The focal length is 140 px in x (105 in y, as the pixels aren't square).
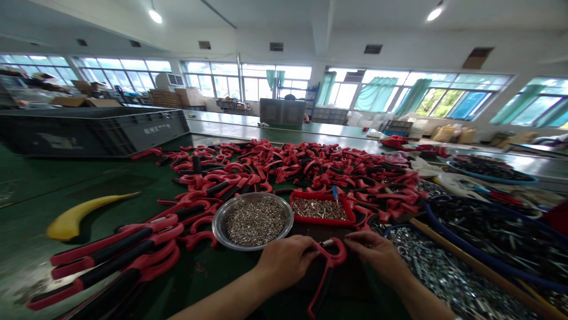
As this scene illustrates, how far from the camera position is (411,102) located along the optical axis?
5.264 m

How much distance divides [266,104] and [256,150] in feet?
4.332

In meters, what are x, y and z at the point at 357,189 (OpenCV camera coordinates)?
(0.273, 0.143, 0.543)

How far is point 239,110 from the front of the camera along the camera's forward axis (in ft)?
20.275

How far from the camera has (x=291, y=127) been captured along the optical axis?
198.8cm

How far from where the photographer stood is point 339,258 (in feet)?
0.896

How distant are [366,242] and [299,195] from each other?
0.764 feet

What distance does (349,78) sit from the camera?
15.971 ft

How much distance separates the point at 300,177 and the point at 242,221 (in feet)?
1.033

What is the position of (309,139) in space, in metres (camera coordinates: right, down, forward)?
(1.087, -1.521, 6.960)

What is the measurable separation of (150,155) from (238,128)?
24.048 feet

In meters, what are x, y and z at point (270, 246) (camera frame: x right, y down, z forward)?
(-0.032, 0.198, 0.243)

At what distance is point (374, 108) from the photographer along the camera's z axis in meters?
5.658

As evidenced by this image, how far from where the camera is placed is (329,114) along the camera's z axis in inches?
195.08

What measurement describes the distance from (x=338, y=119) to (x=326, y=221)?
17.947 ft

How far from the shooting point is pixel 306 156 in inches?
28.29

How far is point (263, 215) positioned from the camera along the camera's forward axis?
0.373 m
